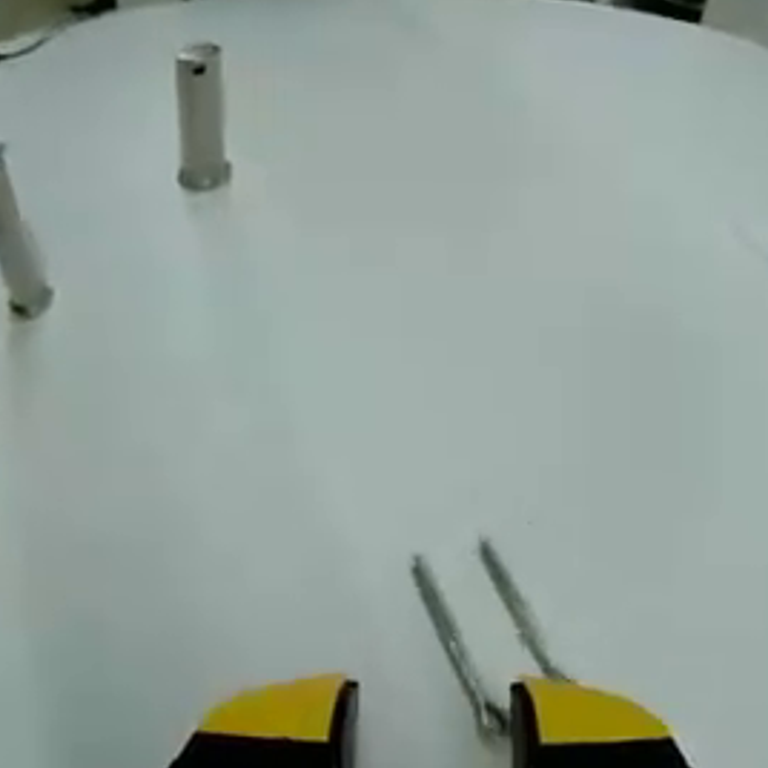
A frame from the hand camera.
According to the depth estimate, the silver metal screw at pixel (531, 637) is 5.8 inches from the camera.
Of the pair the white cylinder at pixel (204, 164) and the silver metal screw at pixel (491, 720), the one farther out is the white cylinder.
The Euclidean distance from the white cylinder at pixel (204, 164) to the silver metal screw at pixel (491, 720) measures 9.4 inches.
